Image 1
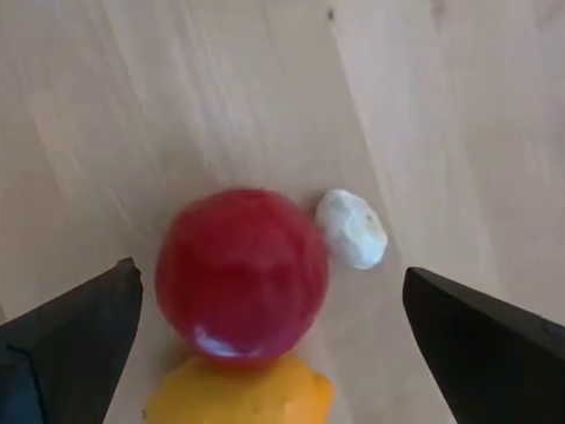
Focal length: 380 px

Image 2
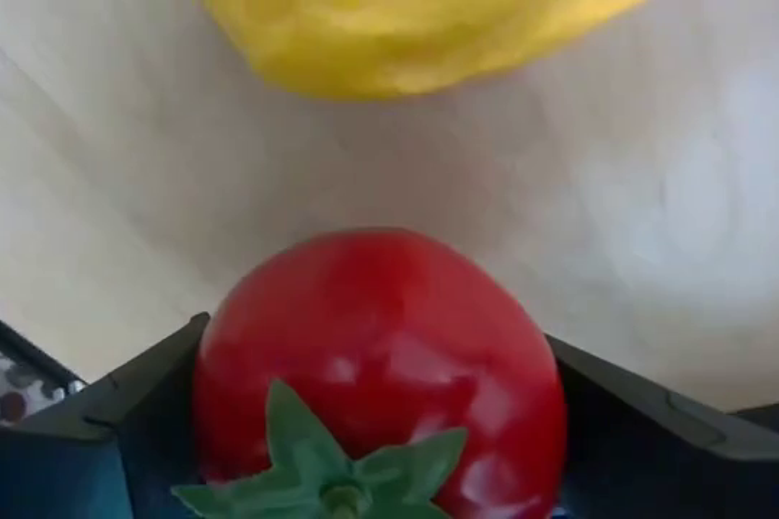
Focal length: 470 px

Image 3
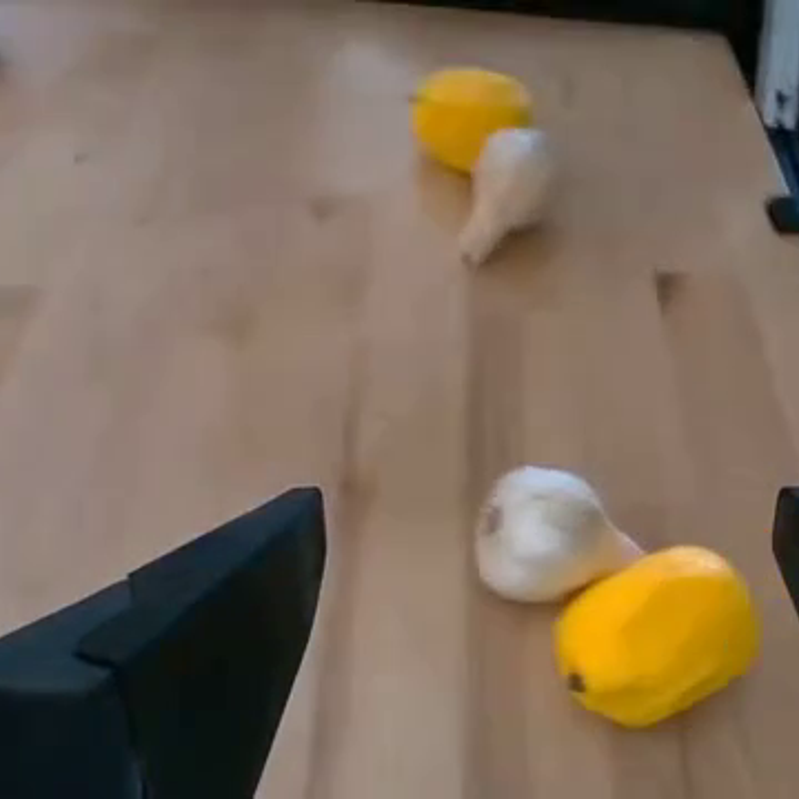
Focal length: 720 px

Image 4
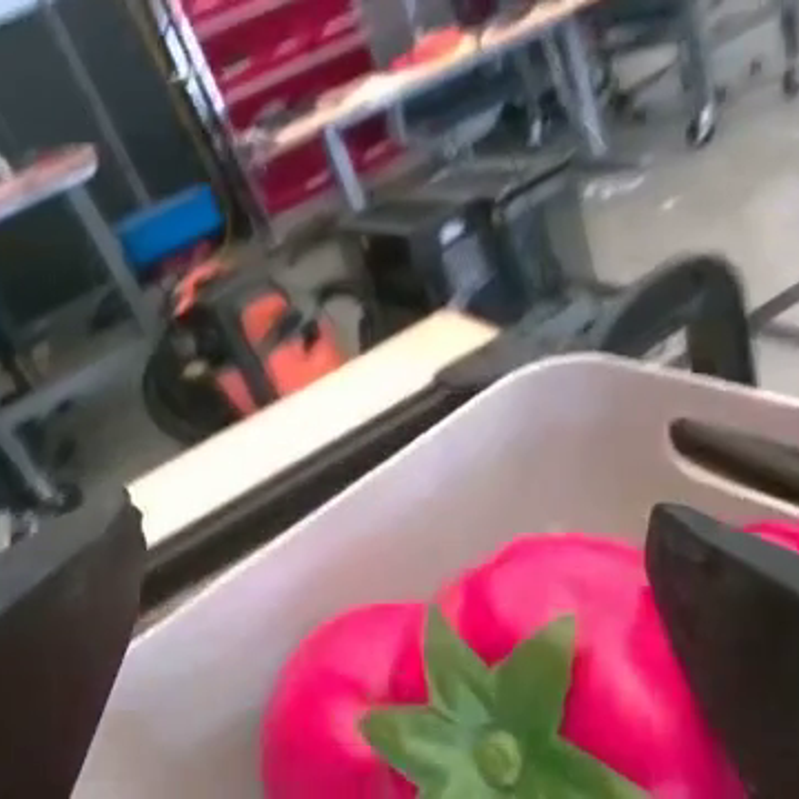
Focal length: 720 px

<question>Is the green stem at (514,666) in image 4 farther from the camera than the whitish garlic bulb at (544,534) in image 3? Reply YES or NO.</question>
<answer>NO</answer>
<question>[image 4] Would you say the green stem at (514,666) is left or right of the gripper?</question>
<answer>right</answer>
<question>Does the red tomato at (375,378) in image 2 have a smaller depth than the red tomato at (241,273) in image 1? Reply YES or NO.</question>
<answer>YES</answer>
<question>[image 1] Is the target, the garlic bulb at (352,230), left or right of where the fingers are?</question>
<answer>right</answer>
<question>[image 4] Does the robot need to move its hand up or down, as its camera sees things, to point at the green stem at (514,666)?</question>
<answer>down</answer>
